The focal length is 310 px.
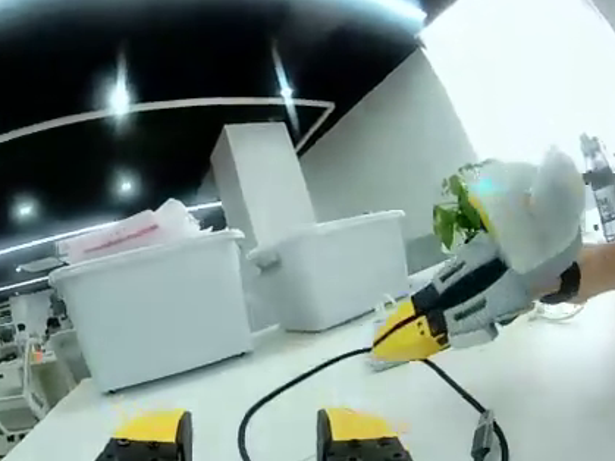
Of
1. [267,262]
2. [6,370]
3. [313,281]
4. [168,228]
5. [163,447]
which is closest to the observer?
[163,447]

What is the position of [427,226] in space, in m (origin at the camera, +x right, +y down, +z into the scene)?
(1.195, -0.056, 2.908)

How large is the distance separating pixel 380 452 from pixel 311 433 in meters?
0.198

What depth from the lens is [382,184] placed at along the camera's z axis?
3368 millimetres

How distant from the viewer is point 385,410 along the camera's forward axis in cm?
24.4

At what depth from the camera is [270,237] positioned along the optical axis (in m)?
2.907

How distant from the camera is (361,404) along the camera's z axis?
0.888ft

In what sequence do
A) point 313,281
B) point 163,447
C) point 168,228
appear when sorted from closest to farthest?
1. point 163,447
2. point 168,228
3. point 313,281

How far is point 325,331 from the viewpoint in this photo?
689 mm

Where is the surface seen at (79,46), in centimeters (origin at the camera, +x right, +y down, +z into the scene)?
(-164.6, -151.2, 159.2)

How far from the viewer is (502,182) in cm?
15.6

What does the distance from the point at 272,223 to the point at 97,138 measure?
218.9 cm

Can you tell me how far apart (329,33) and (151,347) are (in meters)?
2.857

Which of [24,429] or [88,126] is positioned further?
[88,126]

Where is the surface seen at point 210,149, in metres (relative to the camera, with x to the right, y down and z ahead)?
(-1.255, -1.108, 3.891)

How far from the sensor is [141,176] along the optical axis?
3.842 m

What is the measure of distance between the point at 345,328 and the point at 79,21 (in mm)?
2524

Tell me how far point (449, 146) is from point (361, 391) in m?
2.724

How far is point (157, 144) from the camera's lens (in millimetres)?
3366

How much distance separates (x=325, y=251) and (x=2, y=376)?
96.18 inches

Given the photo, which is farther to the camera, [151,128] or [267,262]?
[151,128]

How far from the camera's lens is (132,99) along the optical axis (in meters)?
2.434
